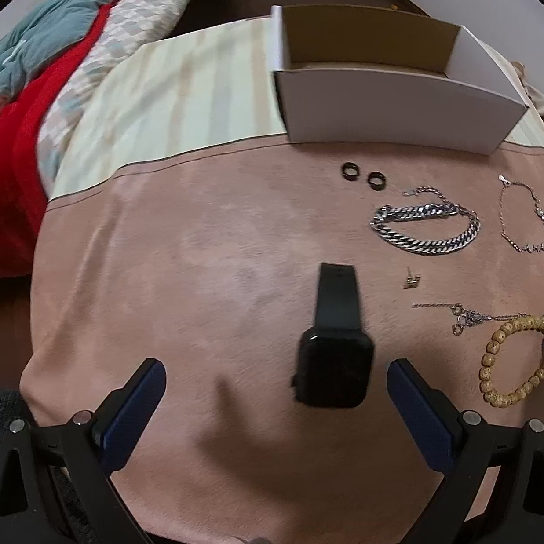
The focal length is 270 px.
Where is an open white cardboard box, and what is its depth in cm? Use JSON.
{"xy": [382, 102], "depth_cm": 13.3}
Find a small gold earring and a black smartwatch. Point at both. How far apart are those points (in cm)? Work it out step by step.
Small gold earring: at (410, 280), depth: about 15.1 cm
Black smartwatch: at (334, 370), depth: about 10.7 cm
Difference across the image: about 7.0 cm
Depth difference = 15.1 - 10.7 = 4.4 cm
Distance = sqrt(difference across the image^2 + depth difference^2) = sqrt(7.0^2 + 4.4^2) = 8.3 cm
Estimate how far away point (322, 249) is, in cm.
16.5
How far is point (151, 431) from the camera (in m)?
0.154
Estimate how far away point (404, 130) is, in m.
0.156
